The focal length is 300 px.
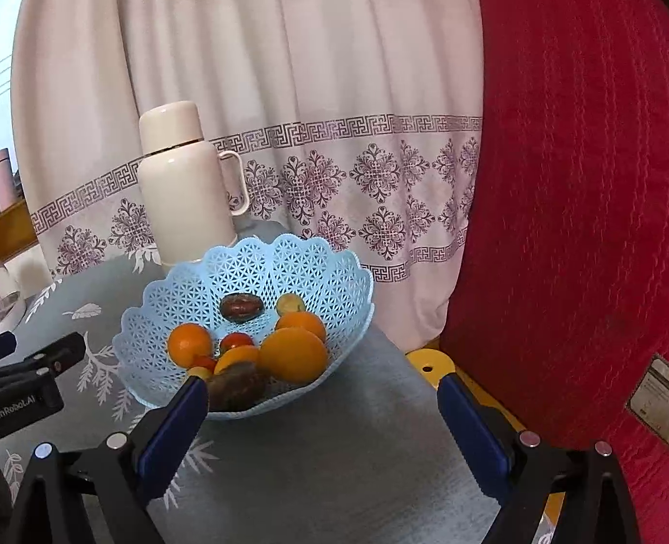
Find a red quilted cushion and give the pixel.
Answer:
(592, 216)

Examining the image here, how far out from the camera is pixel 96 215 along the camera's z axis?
49.3 cm

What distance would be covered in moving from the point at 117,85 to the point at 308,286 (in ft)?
1.893

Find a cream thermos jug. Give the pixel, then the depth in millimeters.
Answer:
[188,182], 335 millimeters

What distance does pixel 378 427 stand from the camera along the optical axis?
166mm

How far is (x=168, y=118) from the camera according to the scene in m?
0.304

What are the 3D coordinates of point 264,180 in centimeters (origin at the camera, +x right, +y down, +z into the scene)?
(-15.9, -21.4, 65.8)

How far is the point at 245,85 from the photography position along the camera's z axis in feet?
1.737

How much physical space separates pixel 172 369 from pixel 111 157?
1.704 feet

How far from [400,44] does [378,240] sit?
1.811ft

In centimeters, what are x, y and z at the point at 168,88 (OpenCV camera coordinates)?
(-34.0, -39.5, 46.8)

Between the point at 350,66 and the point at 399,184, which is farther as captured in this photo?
the point at 399,184

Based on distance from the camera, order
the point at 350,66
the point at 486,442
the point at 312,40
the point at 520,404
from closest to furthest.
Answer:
the point at 486,442 < the point at 312,40 < the point at 350,66 < the point at 520,404

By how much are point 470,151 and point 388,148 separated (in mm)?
380

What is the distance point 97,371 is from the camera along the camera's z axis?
0.221 metres

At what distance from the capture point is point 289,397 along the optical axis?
0.142m

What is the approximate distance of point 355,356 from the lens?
9.00 inches

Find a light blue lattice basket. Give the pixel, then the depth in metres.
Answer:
(287, 260), 0.306 metres

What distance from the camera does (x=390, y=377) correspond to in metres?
0.204

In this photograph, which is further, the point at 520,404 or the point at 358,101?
the point at 520,404
